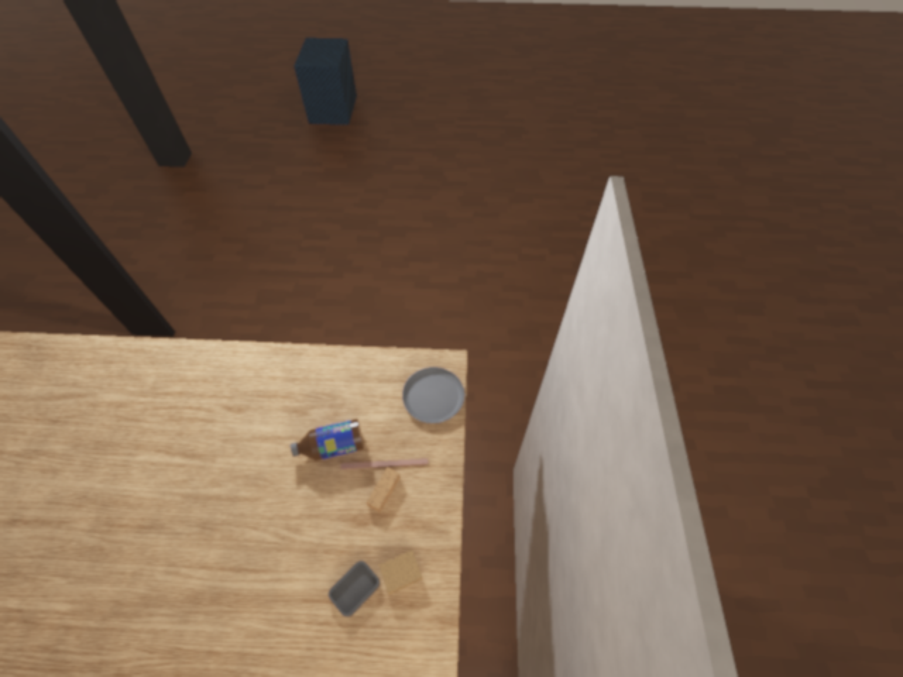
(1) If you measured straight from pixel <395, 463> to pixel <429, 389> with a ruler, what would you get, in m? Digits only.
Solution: 0.19
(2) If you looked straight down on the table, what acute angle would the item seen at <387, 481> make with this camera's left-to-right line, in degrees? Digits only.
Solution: 63
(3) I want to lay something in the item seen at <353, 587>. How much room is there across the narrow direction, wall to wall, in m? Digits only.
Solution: 0.05
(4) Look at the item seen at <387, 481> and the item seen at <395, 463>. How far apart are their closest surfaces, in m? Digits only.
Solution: 0.01
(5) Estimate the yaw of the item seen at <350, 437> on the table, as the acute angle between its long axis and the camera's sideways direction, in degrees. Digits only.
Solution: 15
